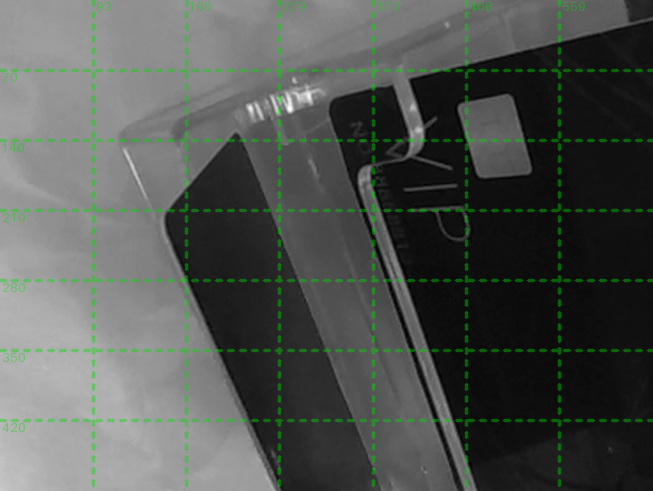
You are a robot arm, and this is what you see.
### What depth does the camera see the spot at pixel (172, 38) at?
12.4 cm

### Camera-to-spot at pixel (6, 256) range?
12.0 cm

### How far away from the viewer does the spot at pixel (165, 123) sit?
12.6 cm

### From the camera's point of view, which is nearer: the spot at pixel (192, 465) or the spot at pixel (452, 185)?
The spot at pixel (452, 185)

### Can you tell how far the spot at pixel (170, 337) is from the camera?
13.4 cm

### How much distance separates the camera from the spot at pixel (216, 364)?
13.9 cm

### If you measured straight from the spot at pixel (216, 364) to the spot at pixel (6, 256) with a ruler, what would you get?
4.6 cm

